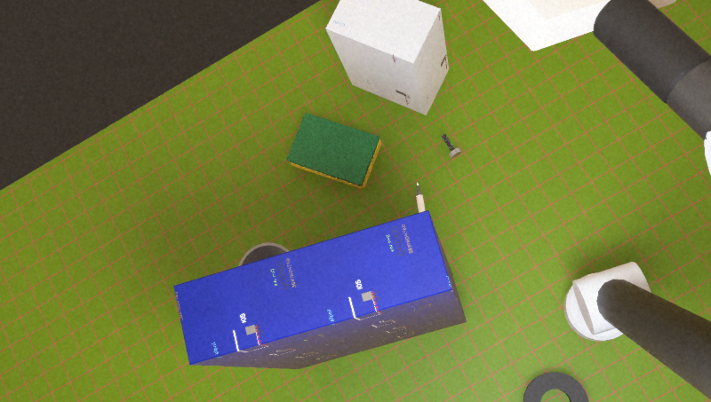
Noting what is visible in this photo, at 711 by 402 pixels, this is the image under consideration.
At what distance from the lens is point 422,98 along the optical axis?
2.869 feet

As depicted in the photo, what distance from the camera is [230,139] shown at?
0.97 meters

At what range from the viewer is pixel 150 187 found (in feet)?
3.19

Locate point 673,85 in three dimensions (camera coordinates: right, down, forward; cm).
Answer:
(21.1, -7.7, 51.9)

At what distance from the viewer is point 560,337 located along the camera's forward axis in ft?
2.79

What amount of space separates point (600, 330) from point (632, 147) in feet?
0.84

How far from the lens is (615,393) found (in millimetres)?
829

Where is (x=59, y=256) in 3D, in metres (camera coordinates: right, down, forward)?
(-0.368, 0.069, 0.972)

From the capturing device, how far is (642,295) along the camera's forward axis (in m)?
0.62

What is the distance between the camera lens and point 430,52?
82.2 cm

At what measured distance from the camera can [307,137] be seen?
3.033ft

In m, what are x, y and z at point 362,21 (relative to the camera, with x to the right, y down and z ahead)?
(0.007, -0.183, 0.794)

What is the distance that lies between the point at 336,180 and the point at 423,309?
33.6 cm

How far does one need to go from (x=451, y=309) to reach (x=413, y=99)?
11.76 inches

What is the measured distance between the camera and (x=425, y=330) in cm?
83.2

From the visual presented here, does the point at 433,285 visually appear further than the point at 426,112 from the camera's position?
No

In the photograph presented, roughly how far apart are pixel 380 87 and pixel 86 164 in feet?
1.28

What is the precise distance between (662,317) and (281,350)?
296 mm

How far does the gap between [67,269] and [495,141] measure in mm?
545
